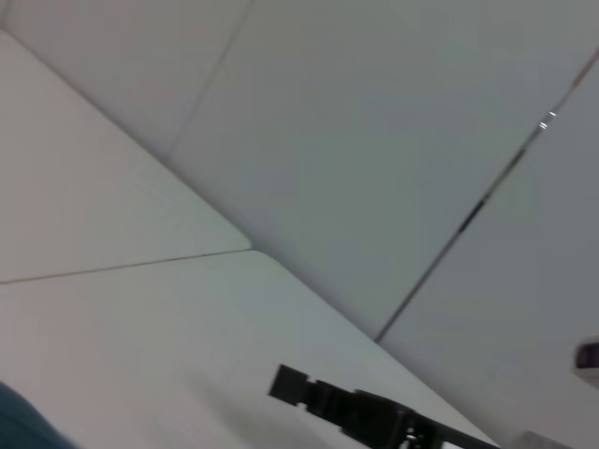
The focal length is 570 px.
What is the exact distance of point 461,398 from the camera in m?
0.651

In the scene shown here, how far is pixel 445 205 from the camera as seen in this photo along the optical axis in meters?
0.644

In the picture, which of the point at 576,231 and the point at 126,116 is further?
the point at 126,116

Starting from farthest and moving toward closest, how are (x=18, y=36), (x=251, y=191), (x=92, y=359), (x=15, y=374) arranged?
(x=18, y=36)
(x=251, y=191)
(x=92, y=359)
(x=15, y=374)

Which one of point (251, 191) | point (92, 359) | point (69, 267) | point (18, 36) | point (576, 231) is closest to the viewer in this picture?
point (92, 359)

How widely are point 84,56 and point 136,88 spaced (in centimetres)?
10.7

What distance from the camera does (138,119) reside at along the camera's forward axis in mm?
826

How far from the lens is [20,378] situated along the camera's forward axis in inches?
13.23

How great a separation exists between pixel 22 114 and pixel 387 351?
1.679 feet

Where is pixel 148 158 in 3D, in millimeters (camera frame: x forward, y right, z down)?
(790, -201, -96)

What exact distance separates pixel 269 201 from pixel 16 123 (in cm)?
30.6

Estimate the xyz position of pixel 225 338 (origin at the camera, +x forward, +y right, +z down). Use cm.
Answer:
(49.9, -6.0, 9.6)

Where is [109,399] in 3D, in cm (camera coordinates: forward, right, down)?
(36.1, -11.6, 10.8)

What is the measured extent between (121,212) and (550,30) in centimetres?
48.2

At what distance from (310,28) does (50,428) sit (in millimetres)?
548

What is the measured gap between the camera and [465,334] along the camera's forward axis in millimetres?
644

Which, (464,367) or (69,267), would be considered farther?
(464,367)

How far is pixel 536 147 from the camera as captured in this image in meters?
0.602

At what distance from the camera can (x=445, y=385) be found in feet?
2.159

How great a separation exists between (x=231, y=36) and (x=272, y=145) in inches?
6.12

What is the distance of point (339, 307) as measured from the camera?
706 millimetres

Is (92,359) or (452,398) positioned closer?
(92,359)

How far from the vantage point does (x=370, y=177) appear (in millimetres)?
679
